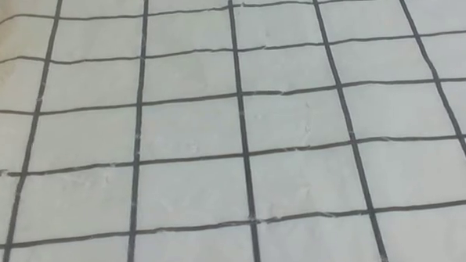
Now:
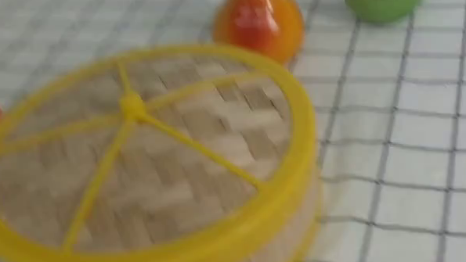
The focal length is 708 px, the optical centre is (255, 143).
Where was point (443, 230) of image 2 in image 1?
[142, 54]
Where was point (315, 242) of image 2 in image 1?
out of view
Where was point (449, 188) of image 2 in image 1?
[146, 13]
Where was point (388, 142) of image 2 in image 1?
out of view
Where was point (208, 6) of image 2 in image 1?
out of view
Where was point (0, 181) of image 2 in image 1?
out of view
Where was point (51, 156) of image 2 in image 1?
out of view
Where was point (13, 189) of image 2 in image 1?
out of view
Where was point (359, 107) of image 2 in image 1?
out of view
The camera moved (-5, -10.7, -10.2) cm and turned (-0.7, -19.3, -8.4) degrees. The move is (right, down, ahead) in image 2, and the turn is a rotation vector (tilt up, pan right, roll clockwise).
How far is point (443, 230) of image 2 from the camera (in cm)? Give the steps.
Same point in image 1: (142, 54)
Lens distortion: small
Without the rotation = (142, 54) rotated by (0.7, 19.3, 8.4) degrees = (397, 47)
Parallax in y = 47 - 230 = -183 px
Pixels from centre = 47 - 143 = -96 px
Depth = (focal length * move down - pixels from centre * move ahead) / parallax = (708 * (-10.7) - (-96) * (-10.2)) / (-183) = (-7575.6 - 979.2) / (-183) = -8554.8 / (-183) = 46.7 cm
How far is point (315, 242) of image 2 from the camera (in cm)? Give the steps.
Same point in image 1: out of view, so can't triangulate
Estimated depth ≈ 47.3 cm
